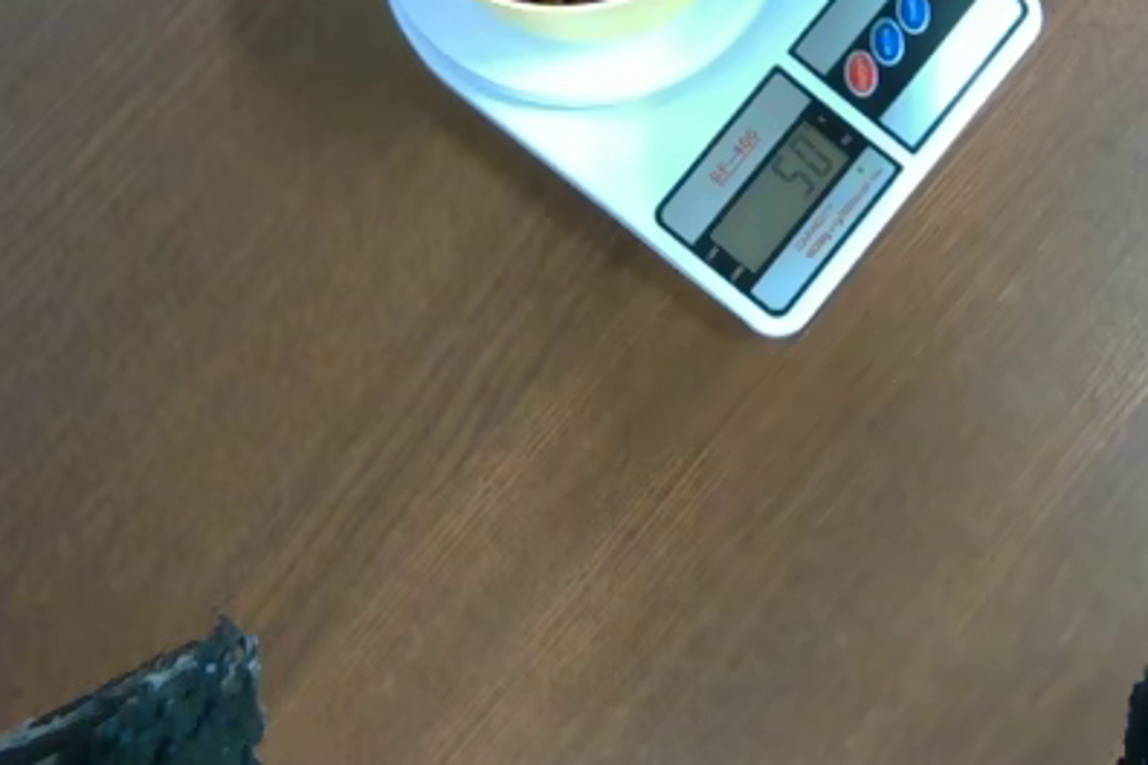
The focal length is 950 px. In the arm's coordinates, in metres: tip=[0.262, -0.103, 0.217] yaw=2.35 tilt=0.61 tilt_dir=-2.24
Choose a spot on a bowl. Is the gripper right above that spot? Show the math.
Bowl: pixel (575, 24)
Going straight down, the gripper lands at: (758, 571)
Offset right in the image ≈ -0.052 m
Offset up in the image ≈ 0.159 m
Image right, in the arm's axes = (cos(yaw), sin(yaw)) = (cos(2.35), sin(2.35)) = (-0.703, 0.711)
Image up, in the arm's axes = (-sin(yaw), cos(yaw)) = (-0.711, -0.703)
Move = offset right × image right + offset up × image up = -0.052 × (-0.703, 0.711) + 0.159 × (-0.711, -0.703) = (-0.076, -0.149) m
New position = tip + move = (0.262, -0.103) + (-0.076, -0.149) = (0.186, -0.252) m
Distance to move = √((-0.076)² + (-0.149)²) = 0.167 m
Lined up (within 0.02 m)? 0.167 ≥ 0.02, so no
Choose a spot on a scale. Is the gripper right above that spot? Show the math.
Scale: pixel (749, 126)
Going straight down, the gripper lands at: (758, 571)
Offset right in the image ≈ -0.003 m
Offset up in the image ≈ 0.149 m
Image right, in the arm's axes = (cos(yaw), sin(yaw)) = (cos(2.35), sin(2.35)) = (-0.703, 0.711)
Image up, in the arm's axes = (-sin(yaw), cos(yaw)) = (-0.711, -0.703)
Move = offset right × image right + offset up × image up = -0.003 × (-0.703, 0.711) + 0.149 × (-0.711, -0.703) = (-0.104, -0.107) m
New position = tip + move = (0.262, -0.103) + (-0.104, -0.107) = (0.158, -0.210) m
Distance to move = √((-0.104)² + (-0.107)²) = 0.149 m
Lined up (within 0.02 m)? 0.149 ≥ 0.02, so no
